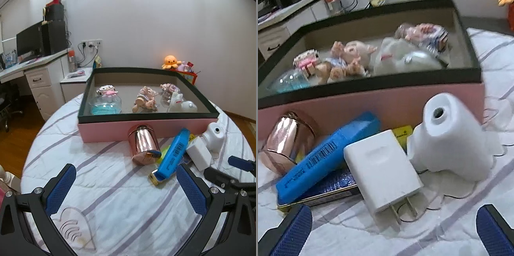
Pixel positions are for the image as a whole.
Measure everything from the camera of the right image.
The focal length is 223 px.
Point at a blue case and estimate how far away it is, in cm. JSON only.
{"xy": [328, 157], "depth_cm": 16.7}
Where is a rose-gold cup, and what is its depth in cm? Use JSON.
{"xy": [287, 143], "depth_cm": 18.3}
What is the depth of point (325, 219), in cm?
16.2
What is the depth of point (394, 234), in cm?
14.4
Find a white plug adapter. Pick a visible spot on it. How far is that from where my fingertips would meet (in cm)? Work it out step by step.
Where the fingertips would meet: at (394, 208), depth ≈ 12.9 cm
White plug adapter: at (384, 174), depth ≈ 14.8 cm
Ahead = object depth - fingertip depth = 14.8 - 12.9 = 1.9 cm
Right of the fingertips ≈ -0.6 cm
Down from the fingertips ≈ -1.8 cm
Total distance = √(ahead² + right² + down²) = √(1.9² + (-0.6)² + (-1.8)²) = 2.7 cm
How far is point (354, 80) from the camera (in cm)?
17.0
